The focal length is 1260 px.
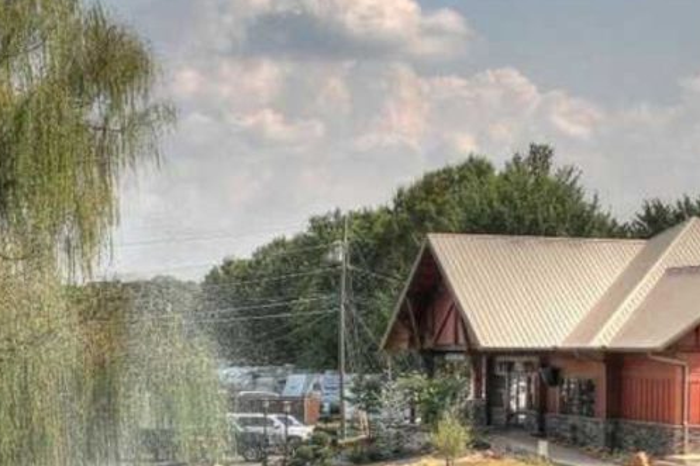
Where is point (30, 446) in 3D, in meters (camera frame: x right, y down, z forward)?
(-5.03, 3.38, 19.80)

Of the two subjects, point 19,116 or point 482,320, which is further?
point 482,320

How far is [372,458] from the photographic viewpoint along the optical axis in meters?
34.9

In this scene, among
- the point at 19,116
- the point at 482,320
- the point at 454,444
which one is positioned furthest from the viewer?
the point at 482,320

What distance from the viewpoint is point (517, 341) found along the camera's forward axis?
3794 cm

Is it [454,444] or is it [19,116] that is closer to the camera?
[19,116]

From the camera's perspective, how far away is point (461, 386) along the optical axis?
125 feet

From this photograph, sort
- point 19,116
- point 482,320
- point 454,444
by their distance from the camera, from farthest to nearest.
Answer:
point 482,320 > point 454,444 > point 19,116

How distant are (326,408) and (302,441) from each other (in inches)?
544

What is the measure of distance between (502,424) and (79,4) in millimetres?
25507

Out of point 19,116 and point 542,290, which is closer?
point 19,116

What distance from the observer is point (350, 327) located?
70.5 metres

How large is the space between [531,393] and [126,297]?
867 inches

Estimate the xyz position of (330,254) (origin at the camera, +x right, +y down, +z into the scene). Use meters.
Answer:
(-1.16, 1.31, 75.96)

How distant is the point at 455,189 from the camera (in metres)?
66.9

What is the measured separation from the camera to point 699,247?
41.2 m

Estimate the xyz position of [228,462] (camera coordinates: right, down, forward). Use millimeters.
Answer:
(-3433, 6519, 35459)

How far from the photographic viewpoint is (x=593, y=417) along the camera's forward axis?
1447 inches

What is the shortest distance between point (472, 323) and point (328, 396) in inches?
782

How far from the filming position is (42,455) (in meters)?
20.0

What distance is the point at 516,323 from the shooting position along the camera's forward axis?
3883cm

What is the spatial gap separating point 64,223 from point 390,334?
26.7 m

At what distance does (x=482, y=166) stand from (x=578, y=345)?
1343 inches
